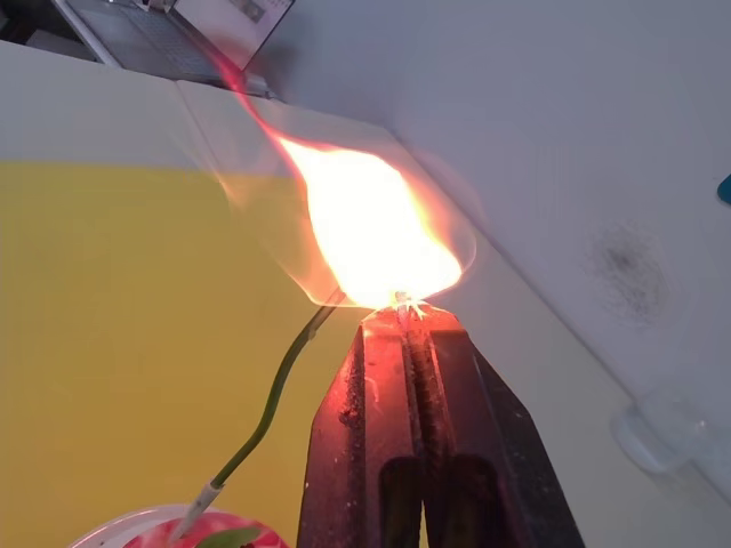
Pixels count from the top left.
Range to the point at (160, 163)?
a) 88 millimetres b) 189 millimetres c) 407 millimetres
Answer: c)
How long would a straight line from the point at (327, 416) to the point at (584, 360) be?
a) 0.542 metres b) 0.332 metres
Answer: a)
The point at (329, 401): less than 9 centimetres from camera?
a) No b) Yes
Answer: b)
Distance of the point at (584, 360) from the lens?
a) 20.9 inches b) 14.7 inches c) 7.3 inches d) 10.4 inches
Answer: a)
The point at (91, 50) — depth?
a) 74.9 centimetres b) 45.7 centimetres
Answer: a)
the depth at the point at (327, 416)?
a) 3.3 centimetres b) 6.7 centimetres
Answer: b)
